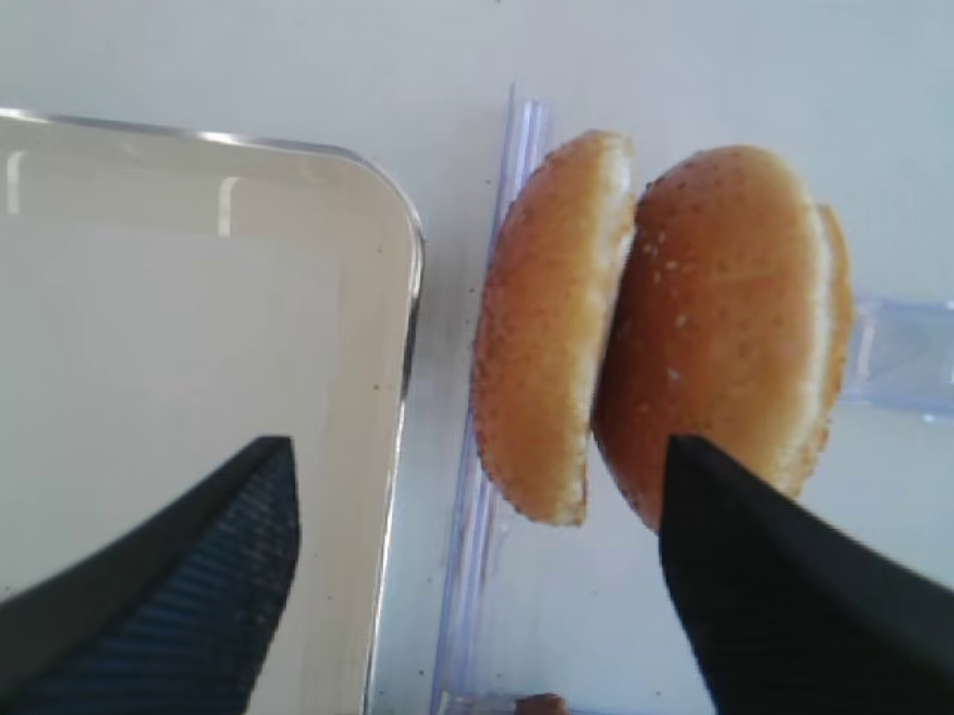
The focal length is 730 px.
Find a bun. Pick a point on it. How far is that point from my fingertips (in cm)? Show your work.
Where the fingertips would meet: pixel (478, 483), depth ≈ 12.2 cm
Bun: pixel (564, 239), depth ≈ 13.5 cm
Ahead = object depth - fingertip depth = 13.5 - 12.2 = 1.3 cm
Right of the fingertips ≈ 1.6 cm
Down from the fingertips ≈ -4.3 cm
Straight-line distance = √(ahead² + right² + down²) = √(1.3² + 1.6² + (-4.3)²) = 4.8 cm
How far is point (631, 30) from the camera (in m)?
0.221
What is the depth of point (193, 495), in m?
0.097
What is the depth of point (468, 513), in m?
0.243
